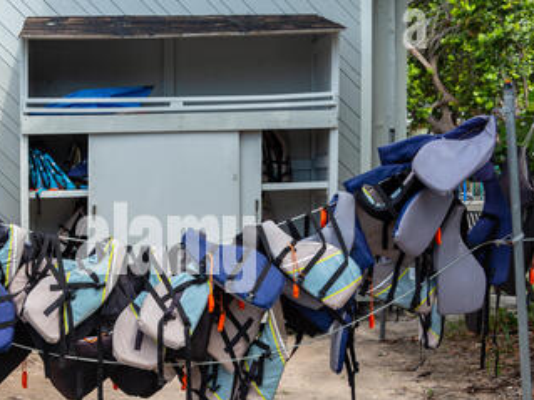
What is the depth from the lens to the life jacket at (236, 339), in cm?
393.6
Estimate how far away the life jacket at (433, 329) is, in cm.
434.0
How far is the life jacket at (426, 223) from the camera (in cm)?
389.8
